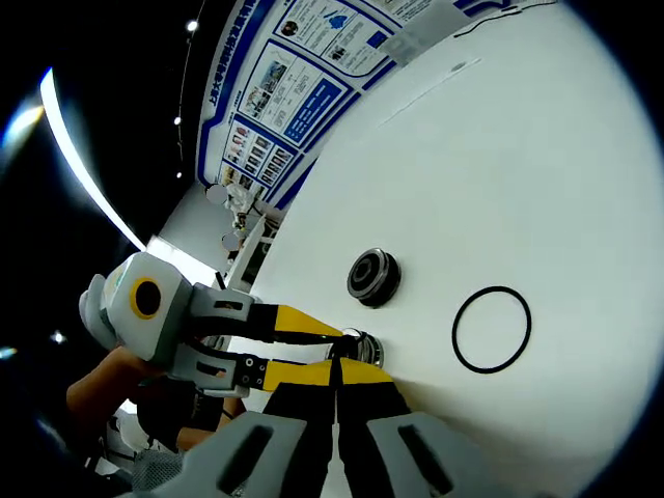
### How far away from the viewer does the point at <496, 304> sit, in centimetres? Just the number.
9

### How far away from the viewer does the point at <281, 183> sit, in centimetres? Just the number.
328

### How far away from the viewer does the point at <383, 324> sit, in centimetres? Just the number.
15

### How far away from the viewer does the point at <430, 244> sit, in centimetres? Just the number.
15

